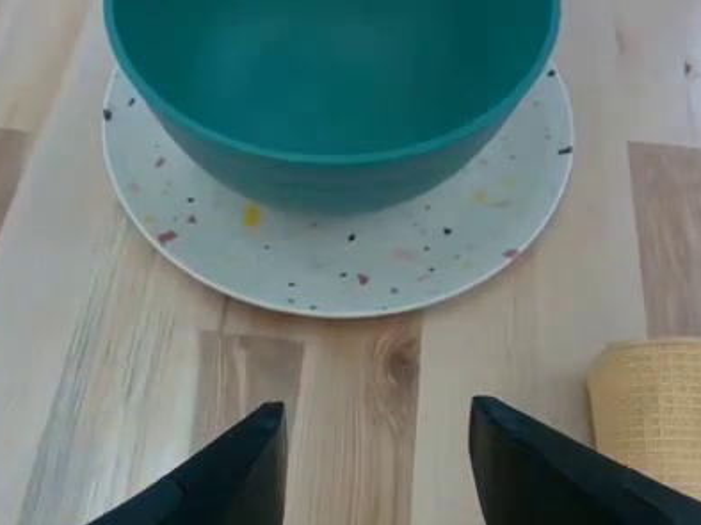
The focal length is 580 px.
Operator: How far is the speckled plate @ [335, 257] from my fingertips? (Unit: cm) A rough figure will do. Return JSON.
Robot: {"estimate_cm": 13}
